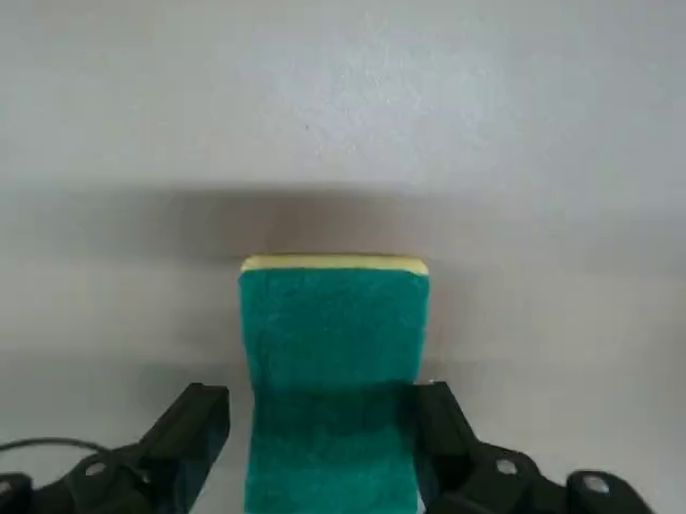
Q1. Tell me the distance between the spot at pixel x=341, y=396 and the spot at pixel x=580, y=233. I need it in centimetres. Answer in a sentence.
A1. The 3D distance between the spot at pixel x=341, y=396 and the spot at pixel x=580, y=233 comes to 12 cm.

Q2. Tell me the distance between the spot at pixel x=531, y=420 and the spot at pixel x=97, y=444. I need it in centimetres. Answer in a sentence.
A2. The 3D distance between the spot at pixel x=531, y=420 and the spot at pixel x=97, y=444 comes to 20 cm.

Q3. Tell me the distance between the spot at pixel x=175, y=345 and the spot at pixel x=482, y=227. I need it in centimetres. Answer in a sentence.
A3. The 3D distance between the spot at pixel x=175, y=345 and the spot at pixel x=482, y=227 comes to 14 cm.

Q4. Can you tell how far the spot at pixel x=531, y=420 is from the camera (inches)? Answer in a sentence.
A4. Seen from the camera, the spot at pixel x=531, y=420 lies at a depth of 7 in.

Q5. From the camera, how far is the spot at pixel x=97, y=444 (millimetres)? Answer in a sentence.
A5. From the lens, the spot at pixel x=97, y=444 is about 185 mm away.

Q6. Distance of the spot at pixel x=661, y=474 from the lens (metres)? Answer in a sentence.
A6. The estimated depth of the spot at pixel x=661, y=474 from the camera is 0.20 m.

